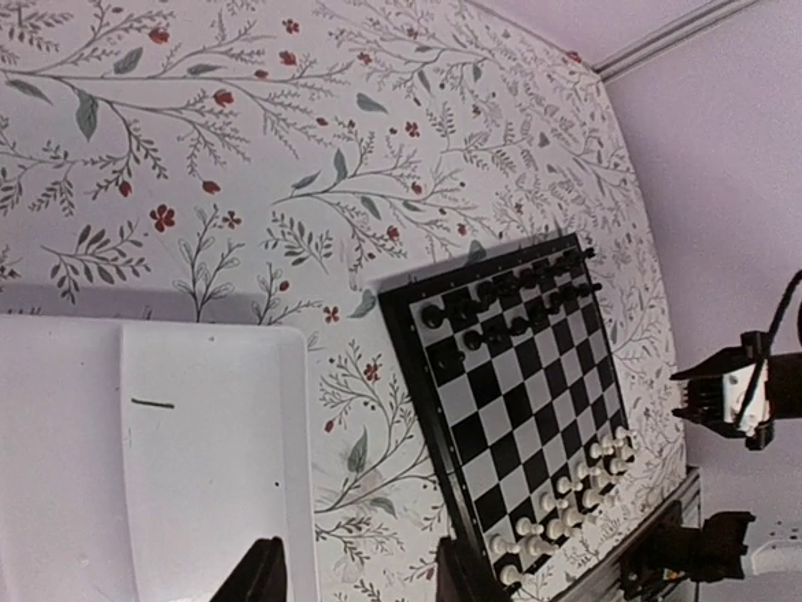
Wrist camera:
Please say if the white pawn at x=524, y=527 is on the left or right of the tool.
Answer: Right.
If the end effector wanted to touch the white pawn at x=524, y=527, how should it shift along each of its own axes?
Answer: Right: 137 mm, down: 221 mm, forward: 183 mm.
